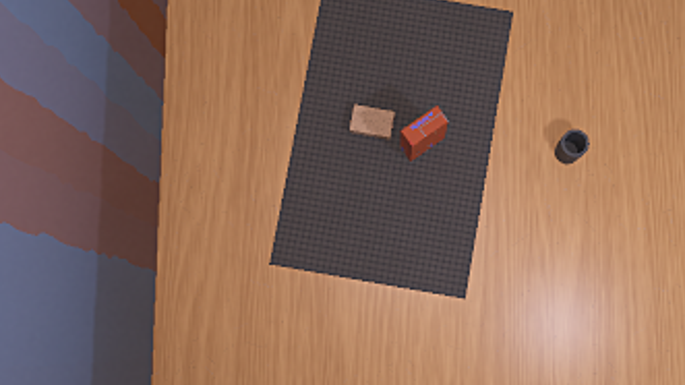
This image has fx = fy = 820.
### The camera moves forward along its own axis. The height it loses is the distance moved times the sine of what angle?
79 degrees.

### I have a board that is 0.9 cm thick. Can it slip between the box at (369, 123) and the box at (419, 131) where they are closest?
Yep.

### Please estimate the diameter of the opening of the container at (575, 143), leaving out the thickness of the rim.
3.1 cm.

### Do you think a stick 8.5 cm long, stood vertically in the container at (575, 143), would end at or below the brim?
Nope.

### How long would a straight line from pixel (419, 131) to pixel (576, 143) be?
25.0 cm.

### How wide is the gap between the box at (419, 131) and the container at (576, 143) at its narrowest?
16.4 cm.

